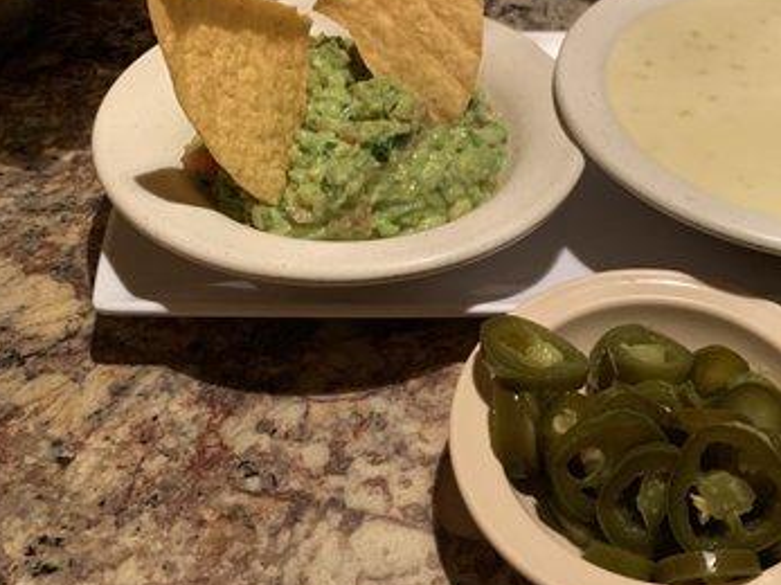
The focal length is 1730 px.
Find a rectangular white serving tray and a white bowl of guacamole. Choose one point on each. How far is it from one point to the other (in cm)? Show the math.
Rectangular white serving tray: at (566, 257), depth ≈ 56.3 cm
White bowl of guacamole: at (349, 169), depth ≈ 53.1 cm
Offset in the image plane ≈ 7.1 cm
Depth offset = 56.3 - 53.1 = 3.2 cm
Total distance = sqrt(offset in the image plane^2 + depth offset^2) = sqrt(7.1^2 + 3.2^2) = 7.8 cm
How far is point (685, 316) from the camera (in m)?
0.509
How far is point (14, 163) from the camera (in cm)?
58.6
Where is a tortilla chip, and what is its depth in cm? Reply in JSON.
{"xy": [232, 70], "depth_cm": 51.8}
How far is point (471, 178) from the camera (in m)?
0.547
